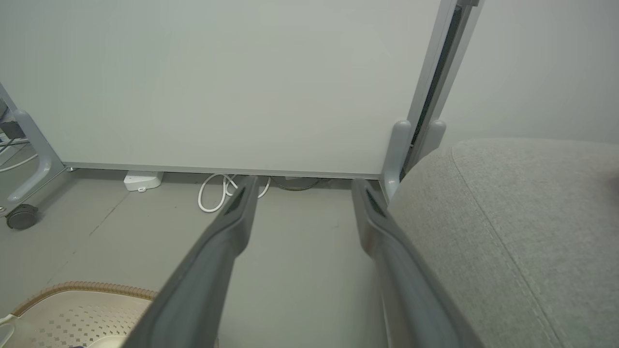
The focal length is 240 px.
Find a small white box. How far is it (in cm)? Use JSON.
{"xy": [140, 180], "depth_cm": 66.3}
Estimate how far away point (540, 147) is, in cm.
24.9
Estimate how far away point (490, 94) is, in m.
0.480
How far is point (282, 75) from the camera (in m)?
0.474
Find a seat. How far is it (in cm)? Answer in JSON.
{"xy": [504, 206], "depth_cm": 19.3}
